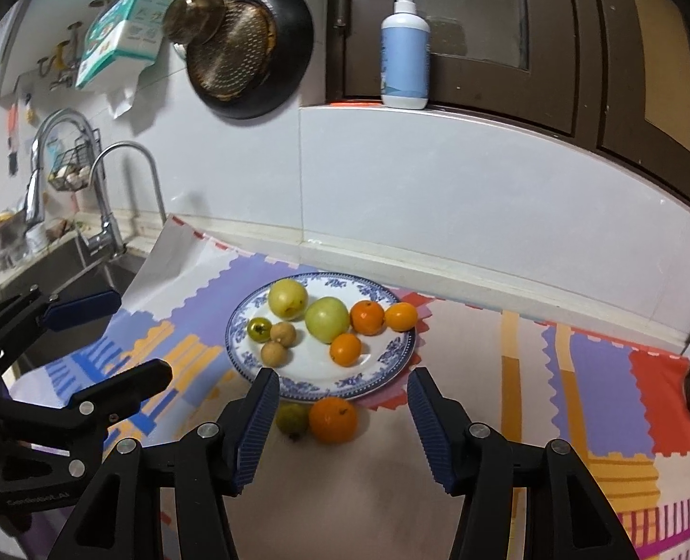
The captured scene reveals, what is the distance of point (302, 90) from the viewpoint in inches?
13.04

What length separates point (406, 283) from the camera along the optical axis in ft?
1.316

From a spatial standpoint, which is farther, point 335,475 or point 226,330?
point 226,330

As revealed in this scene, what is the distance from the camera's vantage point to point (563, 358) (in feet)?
0.967

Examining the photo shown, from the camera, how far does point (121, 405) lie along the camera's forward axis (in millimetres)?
87

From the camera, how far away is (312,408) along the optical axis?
223 millimetres

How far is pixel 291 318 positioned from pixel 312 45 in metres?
0.350

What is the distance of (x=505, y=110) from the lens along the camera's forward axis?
30.1cm

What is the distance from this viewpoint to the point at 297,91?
1.085 ft

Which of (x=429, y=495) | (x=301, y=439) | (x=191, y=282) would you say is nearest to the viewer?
(x=429, y=495)

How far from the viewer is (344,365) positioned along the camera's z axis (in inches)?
11.28

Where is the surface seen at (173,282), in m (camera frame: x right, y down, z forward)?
(-0.286, 0.001, 0.429)

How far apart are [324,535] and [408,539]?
2.44 inches

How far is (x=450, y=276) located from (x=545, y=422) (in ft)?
0.726

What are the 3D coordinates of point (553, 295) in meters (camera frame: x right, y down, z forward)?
(0.287, 0.017, 0.330)

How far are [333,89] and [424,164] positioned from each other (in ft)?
0.624

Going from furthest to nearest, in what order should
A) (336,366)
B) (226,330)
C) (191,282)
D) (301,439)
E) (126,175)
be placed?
(126,175) > (191,282) > (226,330) > (336,366) > (301,439)

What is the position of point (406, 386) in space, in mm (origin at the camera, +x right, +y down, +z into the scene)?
(62, 106, 276)

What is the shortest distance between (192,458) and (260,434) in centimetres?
2.9

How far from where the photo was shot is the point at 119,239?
1.795 feet

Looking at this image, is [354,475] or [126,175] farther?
[126,175]

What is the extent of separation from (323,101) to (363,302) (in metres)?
0.305
